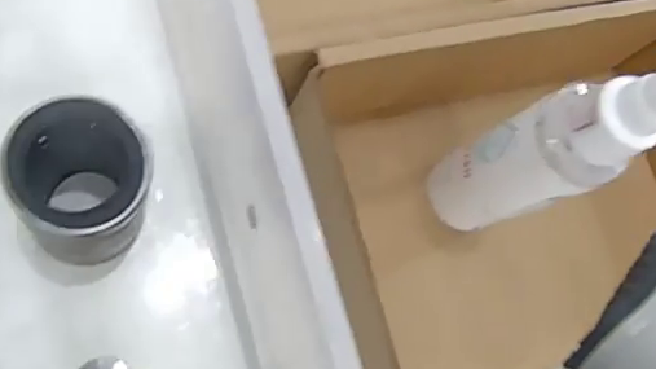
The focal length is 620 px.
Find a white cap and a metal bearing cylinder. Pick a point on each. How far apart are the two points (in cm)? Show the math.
White cap: at (635, 109), depth ≈ 19.3 cm
Metal bearing cylinder: at (73, 161), depth ≈ 24.0 cm
Offset across the image ≈ 19.3 cm
Depth offset = 24.0 − 19.3 = 4.7 cm
Straight-line distance = √(offset across the image² + depth offset²) = √(19.3² + 4.7²) = 19.9 cm
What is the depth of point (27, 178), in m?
0.216
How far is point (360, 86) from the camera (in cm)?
27.1
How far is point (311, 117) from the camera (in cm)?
24.9
